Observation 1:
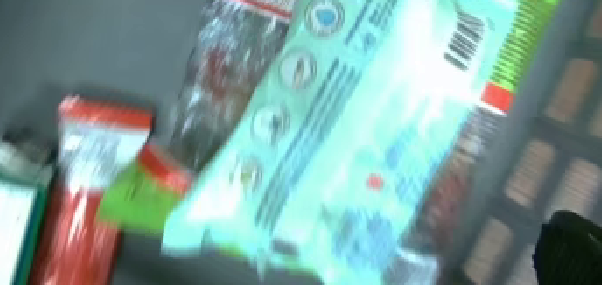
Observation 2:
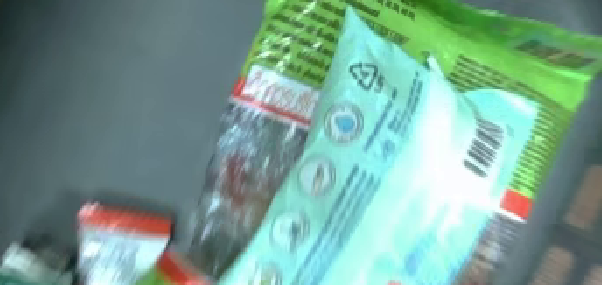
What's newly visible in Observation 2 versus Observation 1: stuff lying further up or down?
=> Up.
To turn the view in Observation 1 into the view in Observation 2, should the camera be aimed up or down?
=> Up.
